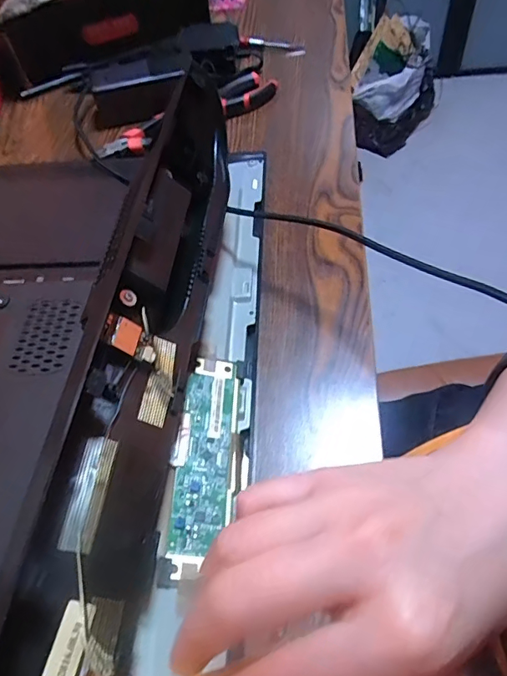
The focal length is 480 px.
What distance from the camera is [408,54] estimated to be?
1.53 metres

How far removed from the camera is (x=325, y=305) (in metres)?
0.43

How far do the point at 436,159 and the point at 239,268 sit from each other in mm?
1300

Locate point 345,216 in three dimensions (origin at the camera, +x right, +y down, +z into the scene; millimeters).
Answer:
(93, -122, 485)

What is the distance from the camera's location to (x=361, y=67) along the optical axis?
147.8cm

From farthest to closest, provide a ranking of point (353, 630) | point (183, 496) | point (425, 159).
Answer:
point (425, 159)
point (183, 496)
point (353, 630)

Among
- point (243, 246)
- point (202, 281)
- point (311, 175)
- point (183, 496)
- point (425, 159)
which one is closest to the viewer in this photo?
point (183, 496)

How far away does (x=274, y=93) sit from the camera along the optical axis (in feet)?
2.00

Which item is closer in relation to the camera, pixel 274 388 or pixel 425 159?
pixel 274 388

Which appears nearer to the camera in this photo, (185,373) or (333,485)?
(333,485)

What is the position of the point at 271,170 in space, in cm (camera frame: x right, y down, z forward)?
(2.0, -18.4, 53.5)

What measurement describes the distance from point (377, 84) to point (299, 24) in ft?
2.79

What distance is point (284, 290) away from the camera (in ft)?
1.45

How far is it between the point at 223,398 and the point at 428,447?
250 mm

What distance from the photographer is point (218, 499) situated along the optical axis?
0.32 metres

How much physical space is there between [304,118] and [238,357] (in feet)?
1.21

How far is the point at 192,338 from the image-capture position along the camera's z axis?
34.2 centimetres

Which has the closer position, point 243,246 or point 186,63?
point 243,246

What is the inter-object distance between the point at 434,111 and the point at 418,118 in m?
0.05

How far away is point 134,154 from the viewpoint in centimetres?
56.7

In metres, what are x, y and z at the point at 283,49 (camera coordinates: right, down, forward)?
(0.042, -0.396, 0.668)

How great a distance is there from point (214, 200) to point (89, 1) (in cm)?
42.6

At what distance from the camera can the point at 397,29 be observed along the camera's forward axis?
1521mm
